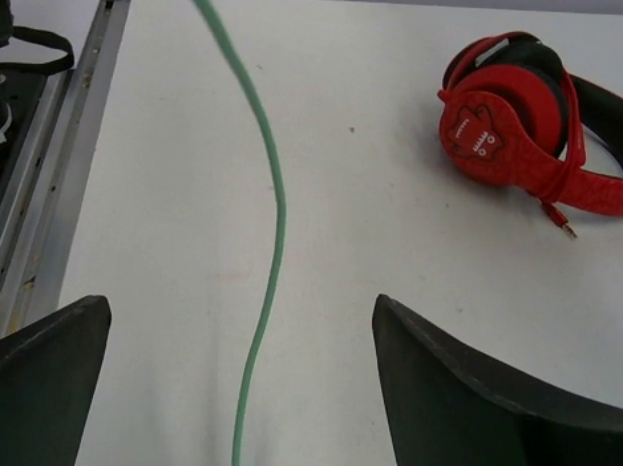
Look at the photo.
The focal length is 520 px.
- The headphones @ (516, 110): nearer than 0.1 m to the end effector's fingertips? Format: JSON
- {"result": false}
